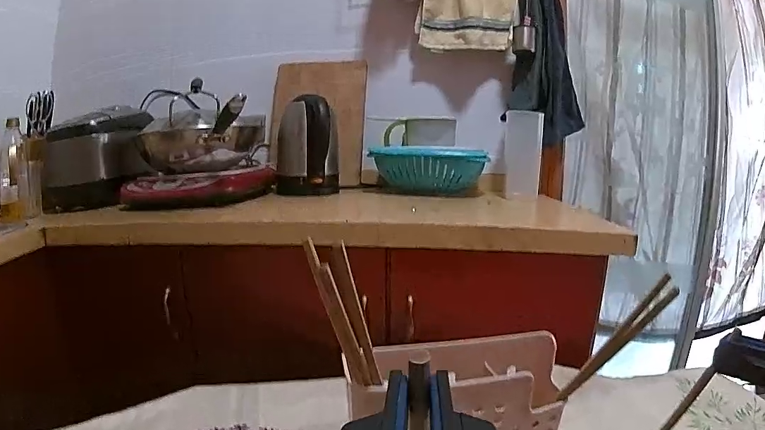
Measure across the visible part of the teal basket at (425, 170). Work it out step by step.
Real size ≈ 23.3 cm
Edges: (377, 168), (481, 172)
Apparent size = √((481 - 377)² + (172 - 168)²) = 104 px
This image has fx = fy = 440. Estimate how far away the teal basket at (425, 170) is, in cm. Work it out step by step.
Depth = focal length × real size / apparent size = 440 × 23.3 / 104 = 98.6 cm
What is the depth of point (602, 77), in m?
1.298
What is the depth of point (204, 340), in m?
0.699
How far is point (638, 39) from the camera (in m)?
1.258
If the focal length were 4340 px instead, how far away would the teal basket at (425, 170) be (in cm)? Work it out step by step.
Depth = focal length × real size / apparent size = 4340 × 23.3 / 104 = 972.3 cm
